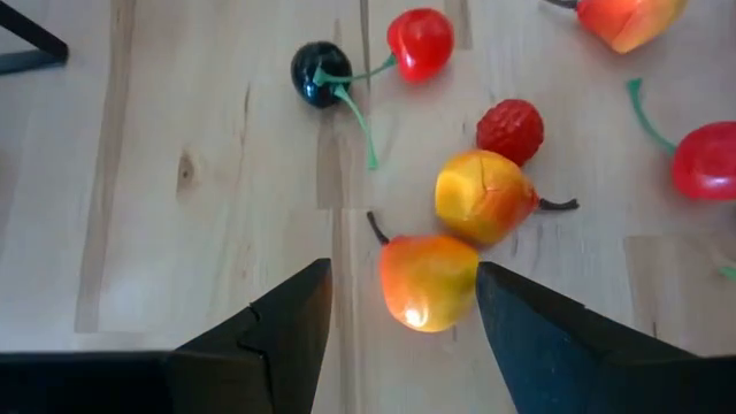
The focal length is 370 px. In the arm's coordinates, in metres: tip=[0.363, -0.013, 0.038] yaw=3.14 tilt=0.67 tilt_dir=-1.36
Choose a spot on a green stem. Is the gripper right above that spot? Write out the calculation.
Green stem: at (338, 91)
Where the gripper would land: (406, 277)
Error right in the image ~ -0.025 m
Error up in the image ~ 0.073 m
Image right, in the arm's axes = (cos(yaw), sin(yaw)) = (cos(3.14), sin(3.14)) = (-1.000, 0.002)
Image up, in the arm's axes = (-sin(yaw), cos(yaw)) = (-0.002, -1.000)
Move = error right * image right + error up * image up = -0.025 * (-1.000, 0.002) + 0.073 * (-0.002, -1.000) = (0.025, -0.073) m
Target = tip + move = (0.363, -0.013) + (0.025, -0.073) = (0.388, -0.086) m
Distance to move = sqrt(0.025**2 + (-0.073)**2) = 0.077 m
Lined up (within 0.02 m)? 0.077 >= 0.02, so no
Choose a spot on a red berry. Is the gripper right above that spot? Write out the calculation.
Red berry: at (510, 136)
Where the gripper would land: (406, 277)
Error right in the image ~ 0.036 m
Error up in the image ~ 0.047 m
Image right, in the arm's axes = (cos(yaw), sin(yaw)) = (cos(3.14), sin(3.14)) = (-1.000, 0.002)
Image up, in the arm's axes = (-sin(yaw), cos(yaw)) = (-0.002, -1.000)
Move = error right * image right + error up * image up = 0.036 * (-1.000, 0.002) + 0.047 * (-0.002, -1.000) = (-0.036, -0.047) m
Target = tip + move = (0.363, -0.013) + (-0.036, -0.047) = (0.327, -0.060) m
Distance to move = sqrt((-0.036)**2 + (-0.047)**2) = 0.059 m
Lined up (within 0.02 m)? 0.059 >= 0.02, so no
